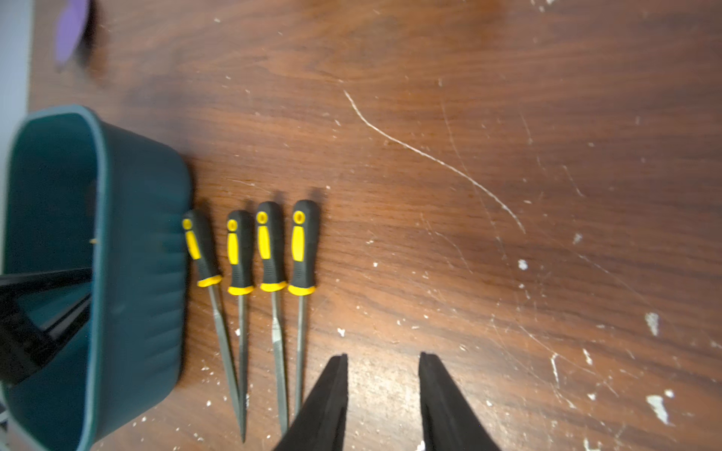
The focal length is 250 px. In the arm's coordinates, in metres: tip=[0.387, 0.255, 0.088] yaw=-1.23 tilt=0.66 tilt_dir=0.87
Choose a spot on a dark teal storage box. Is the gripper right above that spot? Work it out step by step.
Dark teal storage box: at (114, 207)
Where the gripper would land: (418, 324)
Gap right in the picture: about -0.196 m
Gap up in the picture: about 0.069 m
Picture right, in the arm's axes = (cos(yaw), sin(yaw)) = (cos(-1.23), sin(-1.23)) = (0.334, -0.942)
Picture up, in the arm's axes = (-sin(yaw), cos(yaw)) = (0.942, 0.334)
Move = gap right * picture right + gap up * picture up = -0.196 * (0.334, -0.942) + 0.069 * (0.942, 0.334) = (0.000, 0.208) m
Target = tip + move = (0.387, 0.255) + (0.000, 0.208) = (0.387, 0.463) m
Length of the move = sqrt(0.000^2 + 0.208^2) = 0.208 m
Lined up (within 0.02 m)? 0.208 >= 0.02, so no
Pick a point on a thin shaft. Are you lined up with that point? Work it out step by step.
Thin shaft: at (276, 335)
Where the gripper would land: (418, 324)
Gap right in the picture: about -0.107 m
Gap up in the picture: about -0.018 m
Picture right, in the arm's axes = (cos(yaw), sin(yaw)) = (cos(-1.23), sin(-1.23)) = (0.334, -0.942)
Picture up, in the arm's axes = (-sin(yaw), cos(yaw)) = (0.942, 0.334)
Move = gap right * picture right + gap up * picture up = -0.107 * (0.334, -0.942) + (-0.018) * (0.942, 0.334) = (-0.053, 0.095) m
Target = tip + move = (0.387, 0.255) + (-0.053, 0.095) = (0.334, 0.350) m
Length of the move = sqrt((-0.053)^2 + 0.095^2) = 0.109 m
Lined up (within 0.02 m)? 0.109 >= 0.02, so no
